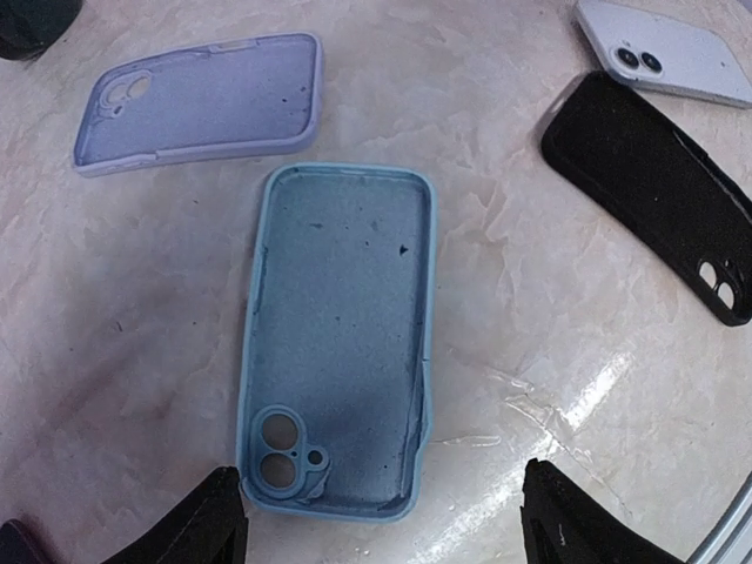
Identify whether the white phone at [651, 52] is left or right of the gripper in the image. Right.
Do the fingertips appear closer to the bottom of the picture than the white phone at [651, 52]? Yes.
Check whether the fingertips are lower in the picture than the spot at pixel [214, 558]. No.
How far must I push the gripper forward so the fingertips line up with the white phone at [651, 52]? 16.2 cm.
